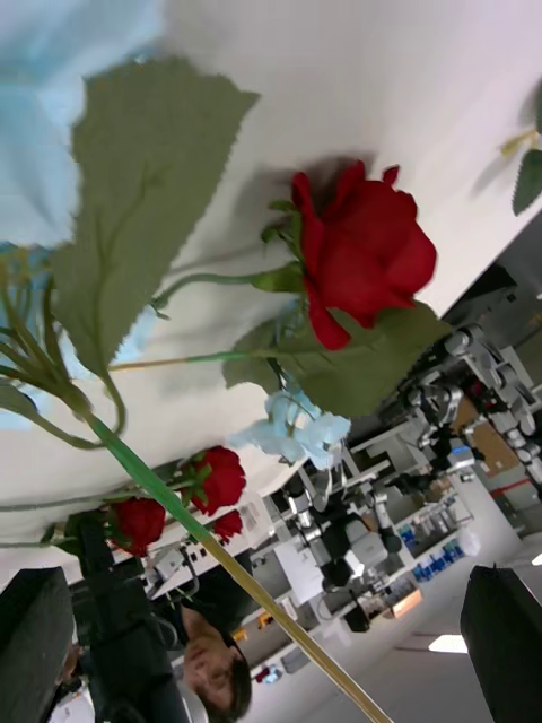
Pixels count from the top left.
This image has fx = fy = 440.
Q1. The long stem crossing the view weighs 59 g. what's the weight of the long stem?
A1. 59 g

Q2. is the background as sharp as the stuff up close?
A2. No, the background shelves and equipment look softer and less detailed than the nearby flowers.

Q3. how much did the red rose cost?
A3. Can't tell from the photo.

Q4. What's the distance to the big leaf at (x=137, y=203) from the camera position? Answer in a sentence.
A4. Along the camera's viewing axis, the big leaf at (x=137, y=203) is 0.14 m out.

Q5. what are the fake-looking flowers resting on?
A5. They're lying on a white surface.

